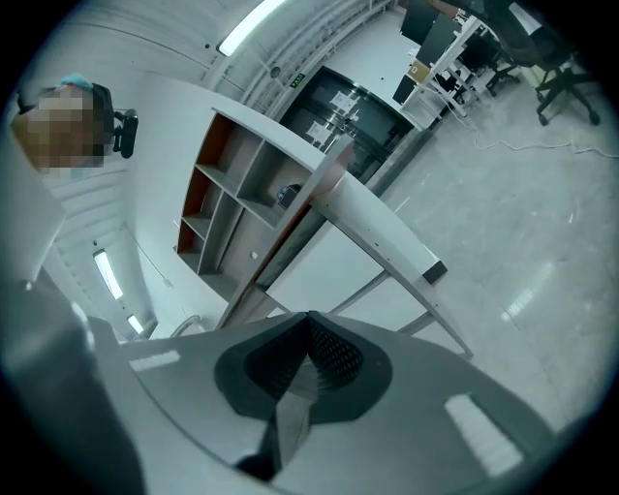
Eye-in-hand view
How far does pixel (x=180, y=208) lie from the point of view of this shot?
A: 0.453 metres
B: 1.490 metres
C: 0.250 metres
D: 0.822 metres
D
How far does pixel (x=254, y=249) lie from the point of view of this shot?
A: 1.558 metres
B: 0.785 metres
B
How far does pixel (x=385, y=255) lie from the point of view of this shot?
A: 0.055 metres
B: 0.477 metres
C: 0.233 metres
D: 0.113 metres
C
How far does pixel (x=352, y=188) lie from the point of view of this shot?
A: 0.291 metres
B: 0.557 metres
B
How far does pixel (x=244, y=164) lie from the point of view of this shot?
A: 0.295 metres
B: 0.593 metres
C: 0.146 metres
B
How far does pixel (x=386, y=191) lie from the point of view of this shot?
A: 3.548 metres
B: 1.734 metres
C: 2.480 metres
C
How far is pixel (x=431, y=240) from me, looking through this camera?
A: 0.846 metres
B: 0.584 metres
A
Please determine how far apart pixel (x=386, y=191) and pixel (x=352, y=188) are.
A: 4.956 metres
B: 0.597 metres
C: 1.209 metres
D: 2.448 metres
D
